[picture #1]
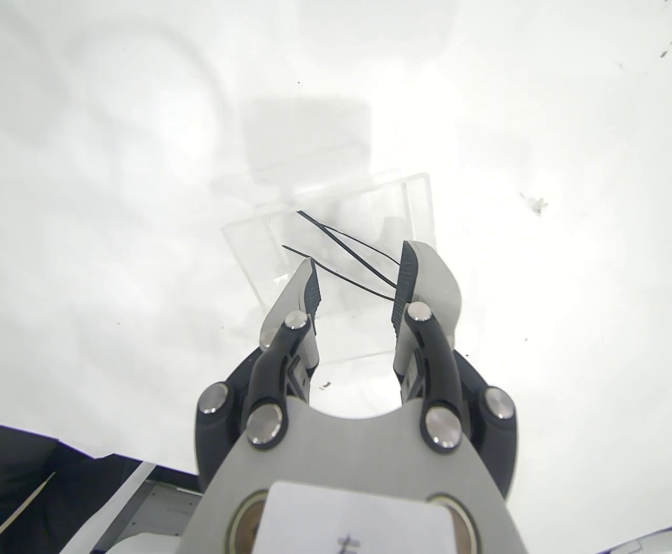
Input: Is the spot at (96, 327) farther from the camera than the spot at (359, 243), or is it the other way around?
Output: spot at (96, 327)
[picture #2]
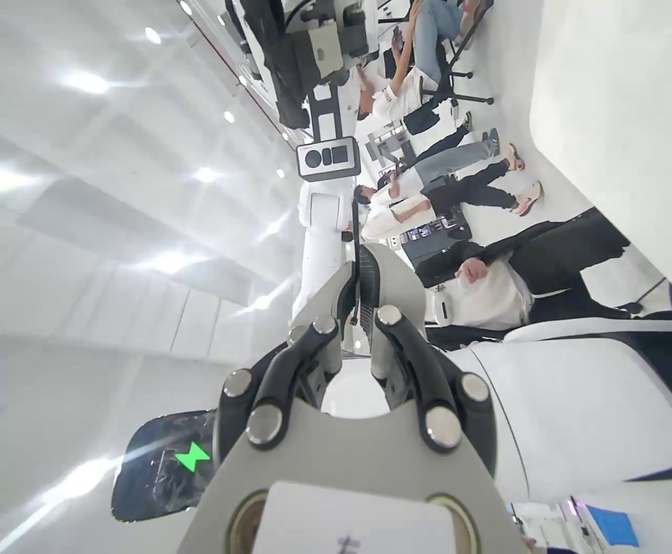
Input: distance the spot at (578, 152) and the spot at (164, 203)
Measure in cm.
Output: 564.4
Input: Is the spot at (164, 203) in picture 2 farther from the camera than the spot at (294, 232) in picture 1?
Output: Yes.
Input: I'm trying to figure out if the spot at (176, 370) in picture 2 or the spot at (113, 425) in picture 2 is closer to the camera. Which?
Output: spot at (113, 425) in picture 2
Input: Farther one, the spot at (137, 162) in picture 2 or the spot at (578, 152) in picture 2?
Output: spot at (137, 162) in picture 2
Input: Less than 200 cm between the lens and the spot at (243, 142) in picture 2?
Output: No.
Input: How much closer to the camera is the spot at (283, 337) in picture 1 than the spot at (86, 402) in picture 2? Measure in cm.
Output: 289.7
